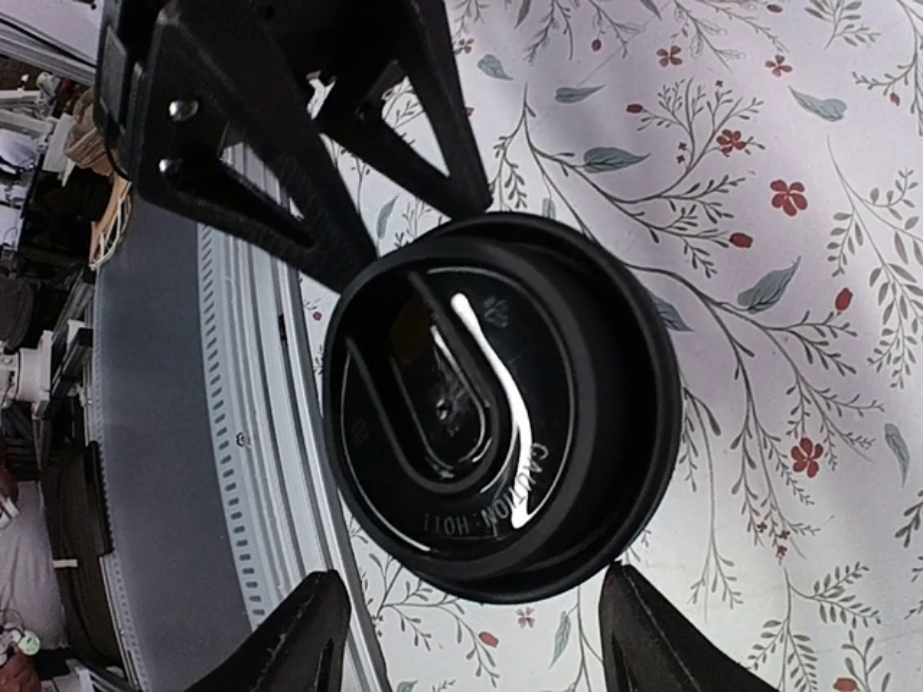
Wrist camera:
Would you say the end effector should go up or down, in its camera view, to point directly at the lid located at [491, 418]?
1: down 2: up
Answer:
2
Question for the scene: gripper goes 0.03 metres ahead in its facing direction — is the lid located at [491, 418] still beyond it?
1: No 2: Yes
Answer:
1
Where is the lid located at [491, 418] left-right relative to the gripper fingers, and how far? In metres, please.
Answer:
Right by 0.004 metres
